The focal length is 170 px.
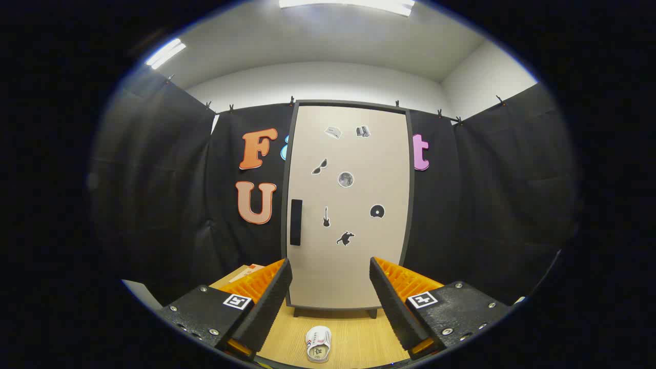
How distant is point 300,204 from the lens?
17.13 inches

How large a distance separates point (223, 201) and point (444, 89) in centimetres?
265.0

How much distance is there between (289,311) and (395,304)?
0.685 m

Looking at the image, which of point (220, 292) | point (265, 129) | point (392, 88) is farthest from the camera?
point (392, 88)

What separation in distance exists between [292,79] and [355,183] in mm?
1509

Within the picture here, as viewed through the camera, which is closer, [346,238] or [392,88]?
[346,238]

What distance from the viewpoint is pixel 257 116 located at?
1067 millimetres

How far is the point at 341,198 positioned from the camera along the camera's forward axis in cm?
44.4

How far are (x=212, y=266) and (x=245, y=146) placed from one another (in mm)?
1075

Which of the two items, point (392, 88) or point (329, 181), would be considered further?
point (392, 88)

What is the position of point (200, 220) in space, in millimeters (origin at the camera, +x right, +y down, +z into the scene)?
(-956, 244, 925)

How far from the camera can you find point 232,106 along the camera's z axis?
3.607ft

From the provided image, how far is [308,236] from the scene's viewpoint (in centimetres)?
44.3

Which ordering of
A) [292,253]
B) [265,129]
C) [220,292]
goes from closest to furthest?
[220,292] → [292,253] → [265,129]

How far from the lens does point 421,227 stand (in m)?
1.061

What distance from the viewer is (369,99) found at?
1284mm

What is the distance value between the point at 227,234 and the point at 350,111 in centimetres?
120.5

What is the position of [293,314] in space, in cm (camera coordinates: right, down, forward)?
(-15.2, 56.3, 47.8)

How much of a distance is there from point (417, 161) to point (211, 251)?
1.701m

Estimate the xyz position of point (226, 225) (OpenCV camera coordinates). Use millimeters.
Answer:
(-780, 293, 1048)

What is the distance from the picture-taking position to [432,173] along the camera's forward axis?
1074mm

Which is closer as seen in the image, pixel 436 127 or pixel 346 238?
pixel 346 238

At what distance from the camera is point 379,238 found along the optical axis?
44.4 centimetres
